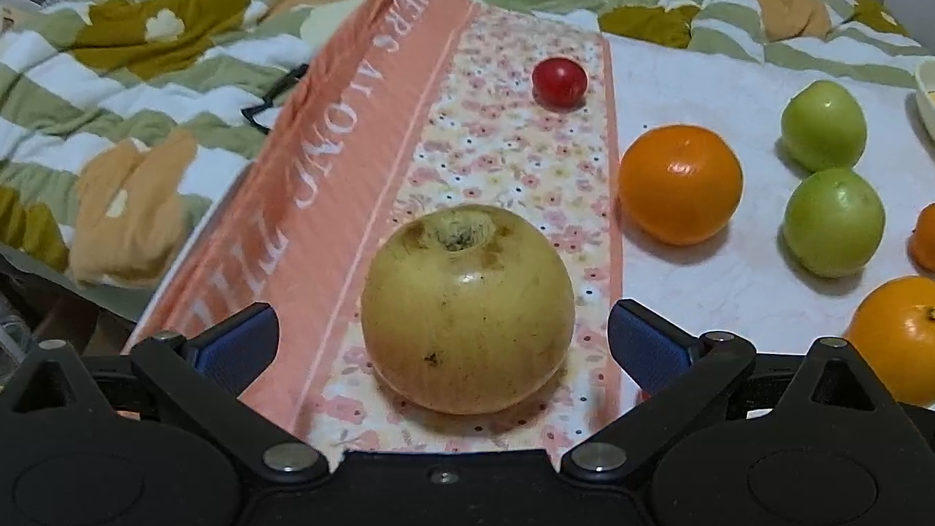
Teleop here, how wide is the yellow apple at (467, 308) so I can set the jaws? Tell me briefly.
Just about 0.069 metres.
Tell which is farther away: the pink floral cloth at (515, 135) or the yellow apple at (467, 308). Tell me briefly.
The pink floral cloth is the farther one.
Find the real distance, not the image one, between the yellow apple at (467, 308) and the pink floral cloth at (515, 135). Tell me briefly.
~0.161 metres
